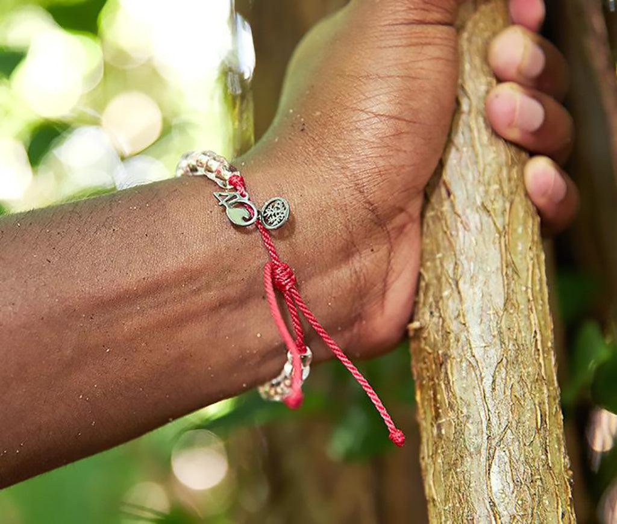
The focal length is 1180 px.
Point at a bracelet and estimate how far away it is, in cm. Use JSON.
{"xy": [277, 282], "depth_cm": 32.6}
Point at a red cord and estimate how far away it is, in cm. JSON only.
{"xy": [299, 347], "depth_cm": 33.1}
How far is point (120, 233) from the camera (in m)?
0.323
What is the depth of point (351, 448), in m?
0.464
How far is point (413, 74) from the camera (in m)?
0.335
